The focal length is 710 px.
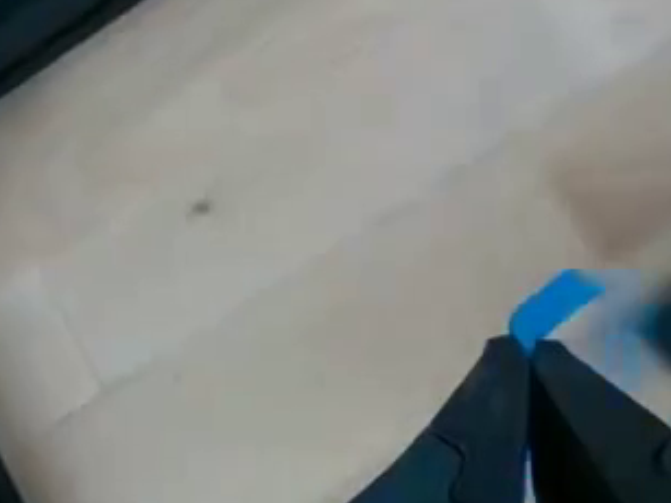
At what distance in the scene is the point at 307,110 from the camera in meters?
0.216

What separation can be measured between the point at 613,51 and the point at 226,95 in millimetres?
116

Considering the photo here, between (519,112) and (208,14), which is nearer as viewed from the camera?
(519,112)

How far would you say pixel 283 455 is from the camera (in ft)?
0.697

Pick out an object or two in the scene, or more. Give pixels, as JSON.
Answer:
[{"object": "small blue rubber band", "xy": [556, 307]}]

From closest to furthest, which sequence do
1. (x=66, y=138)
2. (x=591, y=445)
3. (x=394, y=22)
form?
1. (x=591, y=445)
2. (x=394, y=22)
3. (x=66, y=138)

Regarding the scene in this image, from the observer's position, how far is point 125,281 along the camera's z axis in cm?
22.8

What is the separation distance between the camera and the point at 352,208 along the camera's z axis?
0.211m

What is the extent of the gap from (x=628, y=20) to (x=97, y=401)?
19.5 centimetres

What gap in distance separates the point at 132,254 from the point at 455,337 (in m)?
0.102

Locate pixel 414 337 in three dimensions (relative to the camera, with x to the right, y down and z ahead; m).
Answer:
(0.023, 0.025, 0.204)

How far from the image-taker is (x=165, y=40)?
229 mm

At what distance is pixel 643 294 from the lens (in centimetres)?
18.8

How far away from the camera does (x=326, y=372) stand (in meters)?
0.211

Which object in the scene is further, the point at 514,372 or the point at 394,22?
the point at 394,22

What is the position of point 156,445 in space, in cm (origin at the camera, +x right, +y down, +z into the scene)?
(-5.3, 5.8, 22.3)

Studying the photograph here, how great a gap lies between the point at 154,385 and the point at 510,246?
0.115m

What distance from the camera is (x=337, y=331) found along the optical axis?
210 mm
